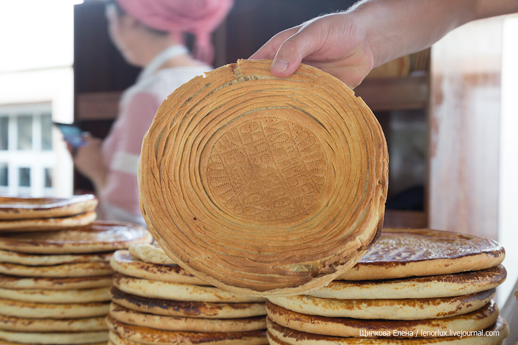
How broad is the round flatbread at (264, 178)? My estimate is 25 centimetres.
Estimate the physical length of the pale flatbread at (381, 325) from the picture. Roughly 24 centimetres at its longest.
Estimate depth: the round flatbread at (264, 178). It's about 65 centimetres away.
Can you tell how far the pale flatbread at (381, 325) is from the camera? 65 centimetres from the camera.
